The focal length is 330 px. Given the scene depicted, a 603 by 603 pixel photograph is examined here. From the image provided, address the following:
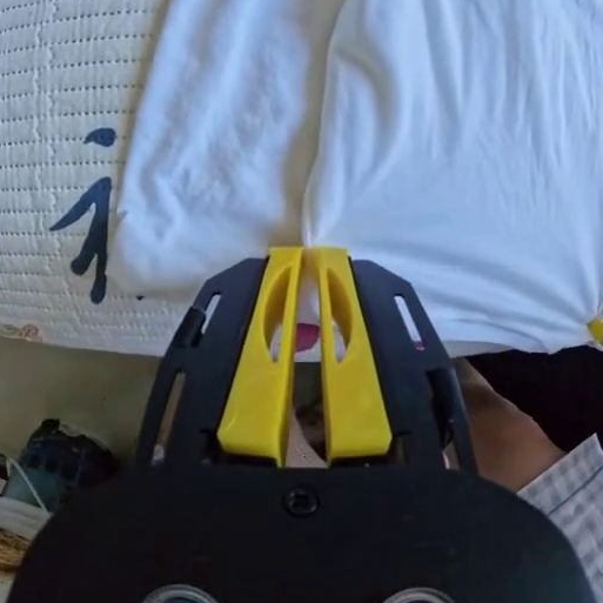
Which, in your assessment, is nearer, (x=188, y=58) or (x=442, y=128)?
(x=188, y=58)

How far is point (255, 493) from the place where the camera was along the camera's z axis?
2.12 inches

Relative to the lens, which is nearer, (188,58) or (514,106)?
(188,58)

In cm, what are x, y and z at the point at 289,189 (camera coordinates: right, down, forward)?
(-0.8, -7.5, 21.4)

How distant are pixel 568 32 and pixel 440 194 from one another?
22.7 centimetres

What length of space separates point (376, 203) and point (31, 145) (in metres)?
0.256

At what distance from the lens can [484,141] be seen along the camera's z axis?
215 millimetres

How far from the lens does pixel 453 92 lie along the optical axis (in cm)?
19.4

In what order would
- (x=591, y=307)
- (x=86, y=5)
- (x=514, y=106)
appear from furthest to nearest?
1. (x=591, y=307)
2. (x=514, y=106)
3. (x=86, y=5)

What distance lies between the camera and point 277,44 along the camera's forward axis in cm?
16.7

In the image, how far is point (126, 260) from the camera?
8.50 inches

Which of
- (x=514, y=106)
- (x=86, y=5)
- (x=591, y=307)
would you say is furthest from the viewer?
(x=591, y=307)

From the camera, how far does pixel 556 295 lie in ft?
1.007

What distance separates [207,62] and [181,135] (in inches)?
1.98

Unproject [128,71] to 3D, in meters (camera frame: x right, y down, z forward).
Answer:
(-0.113, -0.141, 0.158)

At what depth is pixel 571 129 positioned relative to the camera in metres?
0.221

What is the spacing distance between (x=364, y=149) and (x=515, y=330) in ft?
0.871

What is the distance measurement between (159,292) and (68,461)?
3.235ft

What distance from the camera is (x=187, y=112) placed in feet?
0.586

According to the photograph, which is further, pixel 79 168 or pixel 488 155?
pixel 488 155

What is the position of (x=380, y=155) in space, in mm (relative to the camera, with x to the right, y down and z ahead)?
(54, -99, 206)

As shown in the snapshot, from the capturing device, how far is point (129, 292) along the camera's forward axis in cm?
23.1
